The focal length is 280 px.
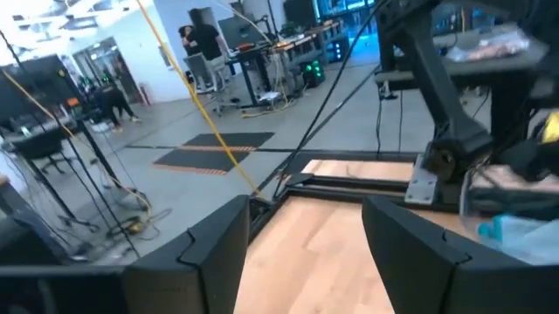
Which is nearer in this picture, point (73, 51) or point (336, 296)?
point (336, 296)

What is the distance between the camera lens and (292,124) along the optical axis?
3.738 meters

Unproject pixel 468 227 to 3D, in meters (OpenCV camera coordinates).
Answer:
(0.330, 0.120, 0.493)

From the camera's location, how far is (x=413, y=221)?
0.079 m

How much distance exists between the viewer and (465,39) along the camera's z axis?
975mm

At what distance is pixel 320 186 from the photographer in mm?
734

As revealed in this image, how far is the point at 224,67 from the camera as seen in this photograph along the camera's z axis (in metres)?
4.955

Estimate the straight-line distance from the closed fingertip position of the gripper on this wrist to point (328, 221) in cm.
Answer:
51.8

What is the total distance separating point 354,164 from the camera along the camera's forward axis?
0.788 m

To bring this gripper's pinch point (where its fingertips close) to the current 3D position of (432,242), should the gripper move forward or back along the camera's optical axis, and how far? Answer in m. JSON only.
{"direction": "back", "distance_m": 0.043}

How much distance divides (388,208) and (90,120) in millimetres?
3170

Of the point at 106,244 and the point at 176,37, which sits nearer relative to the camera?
the point at 106,244

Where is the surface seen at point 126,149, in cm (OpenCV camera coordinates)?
(-258.3, -16.4, 466.5)

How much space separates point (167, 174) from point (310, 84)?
2998 millimetres

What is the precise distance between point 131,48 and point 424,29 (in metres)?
6.605

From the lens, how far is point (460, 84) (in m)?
0.820

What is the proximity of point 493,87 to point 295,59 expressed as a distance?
4.392 m

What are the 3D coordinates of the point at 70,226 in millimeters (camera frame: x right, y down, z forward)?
(-2070, 656, 2735)

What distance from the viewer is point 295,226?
0.621 m

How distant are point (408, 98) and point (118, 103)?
207.79 inches

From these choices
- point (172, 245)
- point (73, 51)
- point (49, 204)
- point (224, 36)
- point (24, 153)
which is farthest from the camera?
point (73, 51)

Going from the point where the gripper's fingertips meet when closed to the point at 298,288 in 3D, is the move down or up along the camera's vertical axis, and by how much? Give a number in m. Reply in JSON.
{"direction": "down", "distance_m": 0.201}

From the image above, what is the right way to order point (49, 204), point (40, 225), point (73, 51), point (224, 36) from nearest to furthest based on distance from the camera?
point (40, 225)
point (49, 204)
point (224, 36)
point (73, 51)

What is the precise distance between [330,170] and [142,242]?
200.3cm

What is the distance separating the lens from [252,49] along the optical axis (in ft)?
13.940

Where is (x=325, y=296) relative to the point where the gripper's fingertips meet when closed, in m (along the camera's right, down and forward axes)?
(0.060, 0.201, 0.342)

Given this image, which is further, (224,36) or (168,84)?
(168,84)
